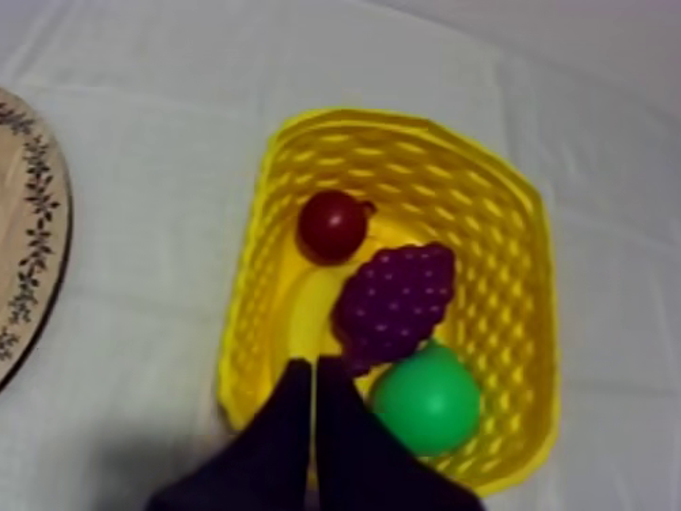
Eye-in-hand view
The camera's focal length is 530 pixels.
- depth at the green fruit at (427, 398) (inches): 11.2
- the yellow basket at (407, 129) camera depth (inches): 12.4
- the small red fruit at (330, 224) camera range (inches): 13.3
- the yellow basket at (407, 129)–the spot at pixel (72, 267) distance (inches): 9.3
